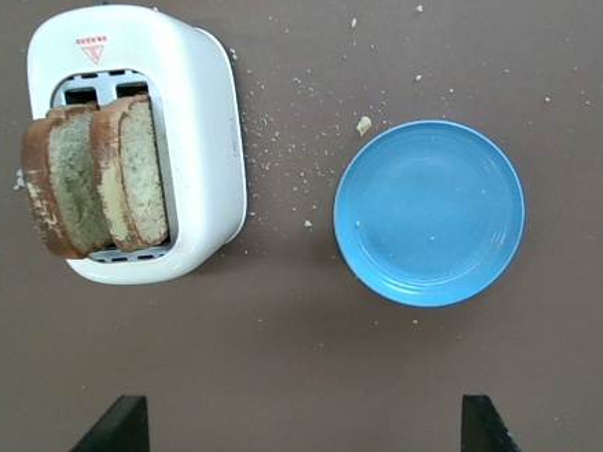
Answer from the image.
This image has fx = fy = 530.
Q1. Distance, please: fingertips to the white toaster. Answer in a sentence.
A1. The distance from the fingertips to the white toaster is 0.340 metres.

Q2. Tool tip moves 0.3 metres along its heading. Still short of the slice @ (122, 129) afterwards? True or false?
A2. false

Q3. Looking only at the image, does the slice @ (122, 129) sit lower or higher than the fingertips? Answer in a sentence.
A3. The slice @ (122, 129) is higher in the image.

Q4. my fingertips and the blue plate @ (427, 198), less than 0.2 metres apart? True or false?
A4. false

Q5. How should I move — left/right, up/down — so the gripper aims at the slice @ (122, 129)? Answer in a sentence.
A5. To line the gripper up with the slice @ (122, 129), it should move 0.134 metres left and 0.095 metres up.

